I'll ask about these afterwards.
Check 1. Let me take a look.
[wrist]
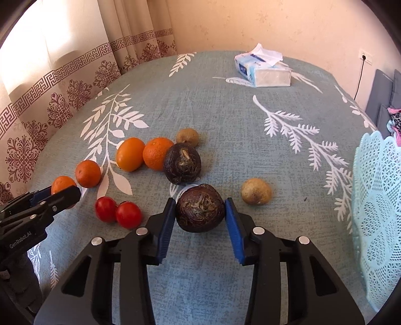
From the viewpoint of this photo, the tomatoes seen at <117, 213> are 13 centimeters away.
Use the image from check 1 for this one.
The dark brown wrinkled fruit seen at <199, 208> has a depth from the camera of 11 centimeters.
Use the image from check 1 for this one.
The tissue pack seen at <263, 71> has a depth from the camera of 24 centimeters.
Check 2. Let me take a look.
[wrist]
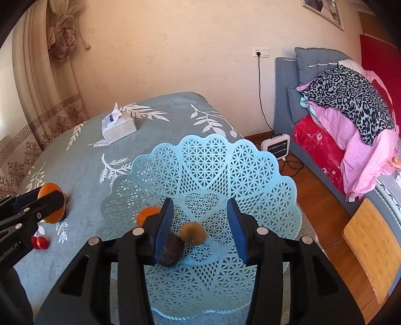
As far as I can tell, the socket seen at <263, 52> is 100 centimeters from the camera.
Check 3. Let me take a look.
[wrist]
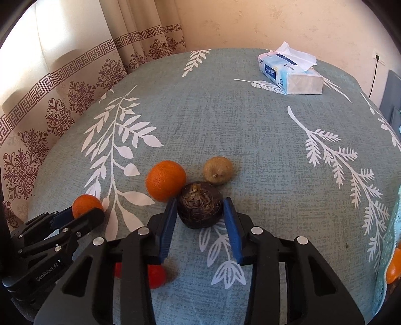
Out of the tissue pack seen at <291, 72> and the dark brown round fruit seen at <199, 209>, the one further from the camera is the tissue pack.
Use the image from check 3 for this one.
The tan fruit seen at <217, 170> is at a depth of 13 centimeters.
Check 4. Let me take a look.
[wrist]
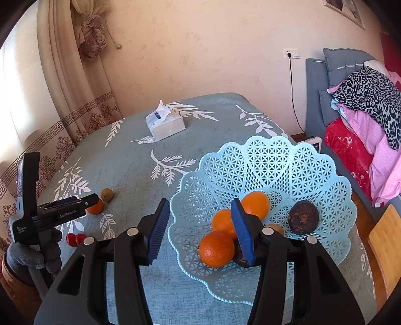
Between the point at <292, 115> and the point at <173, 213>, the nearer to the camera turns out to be the point at <173, 213>.
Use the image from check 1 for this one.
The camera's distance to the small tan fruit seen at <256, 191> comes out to 12 centimeters.
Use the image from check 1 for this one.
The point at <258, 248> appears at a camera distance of 7 centimeters.
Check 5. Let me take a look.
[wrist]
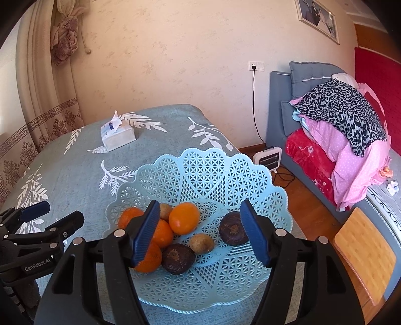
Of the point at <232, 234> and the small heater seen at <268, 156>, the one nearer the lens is the point at <232, 234>.
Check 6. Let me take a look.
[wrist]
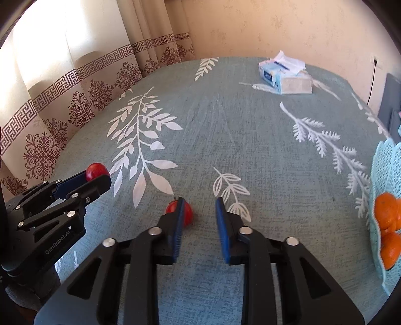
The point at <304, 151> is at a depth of 17 centimeters.
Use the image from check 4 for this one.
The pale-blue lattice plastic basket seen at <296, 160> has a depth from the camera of 19 centimeters.
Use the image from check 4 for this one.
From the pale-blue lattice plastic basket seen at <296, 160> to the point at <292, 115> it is 138 centimeters.
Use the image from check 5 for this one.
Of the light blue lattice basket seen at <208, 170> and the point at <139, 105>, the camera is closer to the light blue lattice basket seen at <208, 170>.
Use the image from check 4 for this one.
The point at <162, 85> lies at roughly 104 centimeters from the camera.
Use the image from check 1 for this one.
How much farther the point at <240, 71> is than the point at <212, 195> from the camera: 20 centimeters.
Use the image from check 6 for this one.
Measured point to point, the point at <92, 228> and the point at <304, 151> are 30 centimeters apart.
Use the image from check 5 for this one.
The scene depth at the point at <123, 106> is 103 centimeters.
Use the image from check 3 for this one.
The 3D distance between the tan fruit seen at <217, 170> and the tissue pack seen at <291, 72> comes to 21 centimeters.
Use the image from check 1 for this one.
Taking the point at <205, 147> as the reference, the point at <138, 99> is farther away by 12 centimeters.
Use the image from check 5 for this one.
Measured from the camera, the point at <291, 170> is 124 centimeters away.
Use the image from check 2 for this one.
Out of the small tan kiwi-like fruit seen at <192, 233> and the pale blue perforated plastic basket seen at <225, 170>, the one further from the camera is the pale blue perforated plastic basket.
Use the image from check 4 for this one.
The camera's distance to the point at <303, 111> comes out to 122 centimeters.
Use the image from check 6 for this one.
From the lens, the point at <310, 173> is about 15 centimeters away.
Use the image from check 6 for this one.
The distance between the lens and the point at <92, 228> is 16 centimeters.
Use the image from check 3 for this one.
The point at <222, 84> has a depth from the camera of 27 centimeters.
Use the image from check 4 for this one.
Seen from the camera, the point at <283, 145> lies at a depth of 20 centimeters.
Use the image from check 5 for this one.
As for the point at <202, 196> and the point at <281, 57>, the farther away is the point at <281, 57>.
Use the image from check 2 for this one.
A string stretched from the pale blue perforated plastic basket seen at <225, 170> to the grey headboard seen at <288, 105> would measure 134 centimeters.
